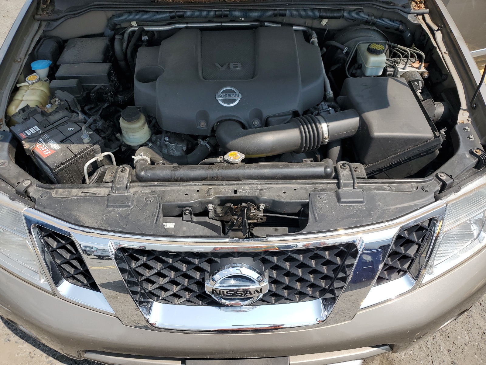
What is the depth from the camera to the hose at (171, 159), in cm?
124.1
